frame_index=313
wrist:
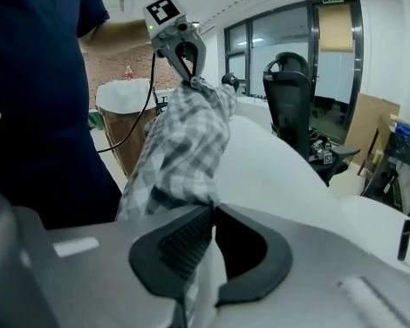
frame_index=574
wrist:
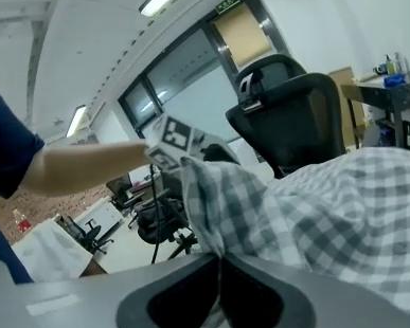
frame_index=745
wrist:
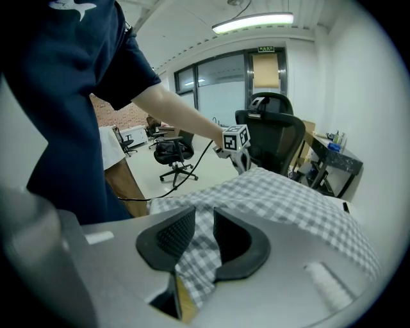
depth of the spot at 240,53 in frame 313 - 268 centimetres.
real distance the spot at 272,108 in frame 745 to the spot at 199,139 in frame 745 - 214 centimetres.
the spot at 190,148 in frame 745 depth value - 144 centimetres.
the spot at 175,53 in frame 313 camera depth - 21 centimetres.
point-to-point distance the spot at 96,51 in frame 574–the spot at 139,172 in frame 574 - 267 centimetres.
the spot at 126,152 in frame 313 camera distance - 101 centimetres.
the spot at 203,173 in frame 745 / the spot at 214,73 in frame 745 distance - 278 centimetres.
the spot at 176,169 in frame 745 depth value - 159 centimetres.
